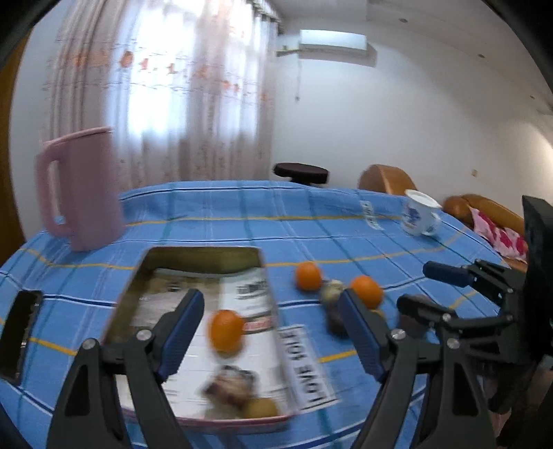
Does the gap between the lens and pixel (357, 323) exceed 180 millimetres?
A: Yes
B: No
B
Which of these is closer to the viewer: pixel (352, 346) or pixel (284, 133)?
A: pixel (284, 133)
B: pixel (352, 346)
B
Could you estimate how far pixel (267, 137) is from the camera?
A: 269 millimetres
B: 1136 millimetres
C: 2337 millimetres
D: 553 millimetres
C
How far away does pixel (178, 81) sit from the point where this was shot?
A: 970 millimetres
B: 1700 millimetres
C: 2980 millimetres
A
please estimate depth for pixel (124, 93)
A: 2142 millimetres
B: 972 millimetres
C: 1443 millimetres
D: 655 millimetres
D
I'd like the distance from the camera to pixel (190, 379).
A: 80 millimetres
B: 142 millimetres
B
